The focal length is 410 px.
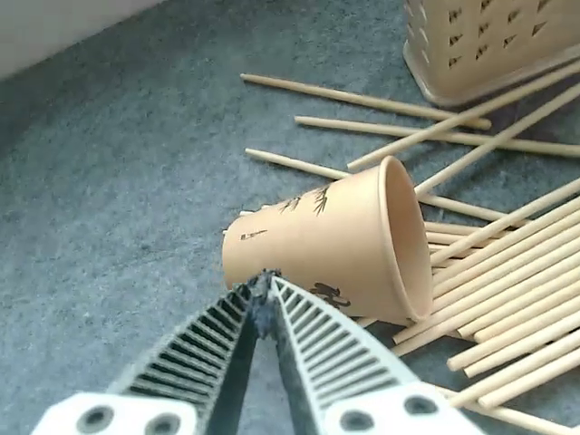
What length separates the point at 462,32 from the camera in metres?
0.214

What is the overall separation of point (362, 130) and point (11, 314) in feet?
0.975

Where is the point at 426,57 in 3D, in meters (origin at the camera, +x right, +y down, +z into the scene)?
(0.083, -0.097, 0.249)

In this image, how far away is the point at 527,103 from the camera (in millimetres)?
242

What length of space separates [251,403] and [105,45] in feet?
1.355

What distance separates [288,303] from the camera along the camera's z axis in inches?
4.45

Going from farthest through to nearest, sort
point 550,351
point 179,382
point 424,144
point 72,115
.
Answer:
1. point 72,115
2. point 424,144
3. point 550,351
4. point 179,382

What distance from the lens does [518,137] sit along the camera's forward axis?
235 mm

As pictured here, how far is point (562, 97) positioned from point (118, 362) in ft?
1.014

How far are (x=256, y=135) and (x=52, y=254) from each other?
190 millimetres

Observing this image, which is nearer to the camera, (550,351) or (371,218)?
(371,218)

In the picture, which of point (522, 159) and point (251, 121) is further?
point (251, 121)

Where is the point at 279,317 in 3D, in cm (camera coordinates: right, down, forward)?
(-0.3, 2.8, 11.2)

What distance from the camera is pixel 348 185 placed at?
176 millimetres

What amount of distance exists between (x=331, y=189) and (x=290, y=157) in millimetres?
111

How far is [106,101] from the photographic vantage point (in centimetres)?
40.3

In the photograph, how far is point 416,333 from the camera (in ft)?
0.659

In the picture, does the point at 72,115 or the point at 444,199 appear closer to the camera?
the point at 444,199

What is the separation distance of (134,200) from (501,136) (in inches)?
10.33

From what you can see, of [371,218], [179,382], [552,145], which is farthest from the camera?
[552,145]

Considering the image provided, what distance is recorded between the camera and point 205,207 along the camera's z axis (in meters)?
0.296

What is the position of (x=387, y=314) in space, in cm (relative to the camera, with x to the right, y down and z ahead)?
(4.0, 4.0, 16.9)

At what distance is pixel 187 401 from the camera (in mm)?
81
